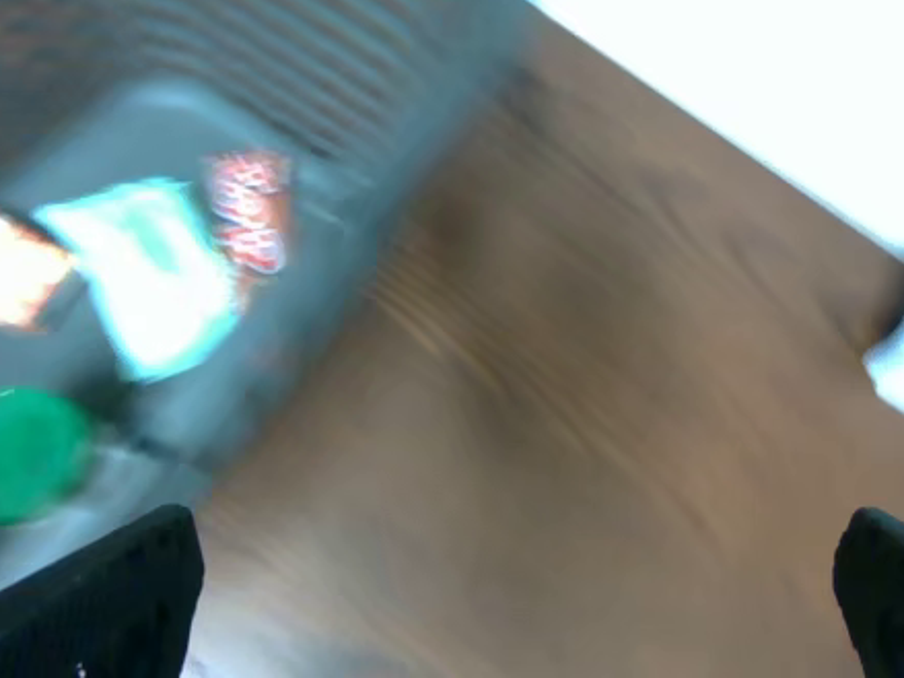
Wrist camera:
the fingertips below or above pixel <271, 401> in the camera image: below
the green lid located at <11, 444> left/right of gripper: left
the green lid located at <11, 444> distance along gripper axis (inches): 7.3
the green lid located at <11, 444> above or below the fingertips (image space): above
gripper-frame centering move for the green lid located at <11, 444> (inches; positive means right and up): [-9.5, -5.0]
